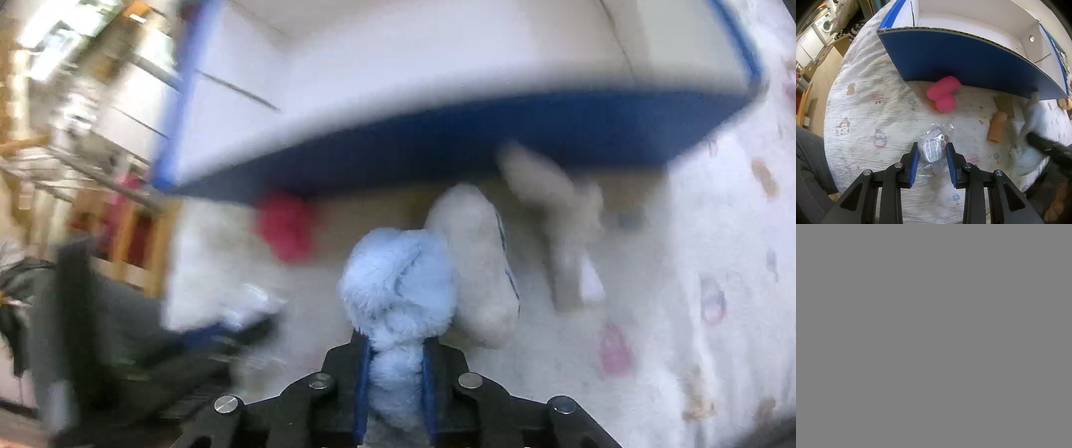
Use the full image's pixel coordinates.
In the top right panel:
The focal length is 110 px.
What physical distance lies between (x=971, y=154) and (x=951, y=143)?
43mm

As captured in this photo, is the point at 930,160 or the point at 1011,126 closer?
the point at 930,160

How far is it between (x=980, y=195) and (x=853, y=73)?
24.9 cm

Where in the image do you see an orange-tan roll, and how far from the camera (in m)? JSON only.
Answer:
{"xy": [997, 127], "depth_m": 0.143}

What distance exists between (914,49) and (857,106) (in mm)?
129

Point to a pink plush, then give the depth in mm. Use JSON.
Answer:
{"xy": [942, 96], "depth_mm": 135}

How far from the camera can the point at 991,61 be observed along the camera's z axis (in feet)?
0.27

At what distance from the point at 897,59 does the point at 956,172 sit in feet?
0.39

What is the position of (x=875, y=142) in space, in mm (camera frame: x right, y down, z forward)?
(-79, 34, 127)

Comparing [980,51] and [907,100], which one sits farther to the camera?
[907,100]

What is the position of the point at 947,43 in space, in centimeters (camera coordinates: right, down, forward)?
(1.2, -5.7, 6.8)

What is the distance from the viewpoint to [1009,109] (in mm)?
160

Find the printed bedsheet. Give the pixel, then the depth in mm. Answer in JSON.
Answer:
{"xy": [865, 96], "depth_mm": 146}

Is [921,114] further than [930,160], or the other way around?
[921,114]

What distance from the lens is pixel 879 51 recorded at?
0.17 meters

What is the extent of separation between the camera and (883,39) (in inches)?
2.41

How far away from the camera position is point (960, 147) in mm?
136

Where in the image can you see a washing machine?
[826,26]

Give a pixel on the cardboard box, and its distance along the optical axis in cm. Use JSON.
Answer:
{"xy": [968, 65], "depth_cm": 10.0}

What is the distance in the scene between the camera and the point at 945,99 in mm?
136

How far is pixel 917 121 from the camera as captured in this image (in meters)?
0.14

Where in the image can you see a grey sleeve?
(808, 155)

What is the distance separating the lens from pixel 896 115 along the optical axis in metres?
0.14
